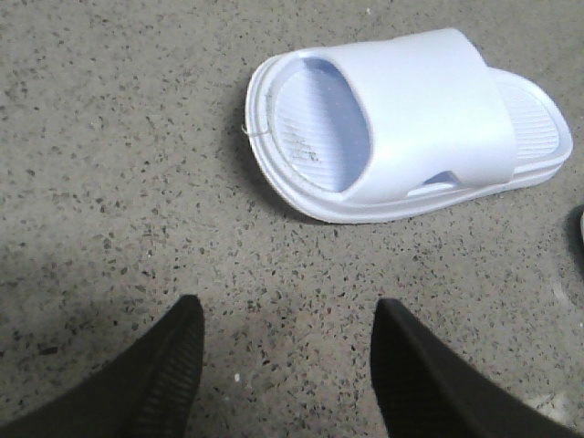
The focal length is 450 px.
| lateral correction for the slipper at pixel <380, 131> | Right by 40 mm. |
| the slipper at pixel <380, 131> ahead of fingertips along the tool axis | 95 mm. |
| gripper-frame up/down to the slipper at pixel <380, 131> | Up by 32 mm. |
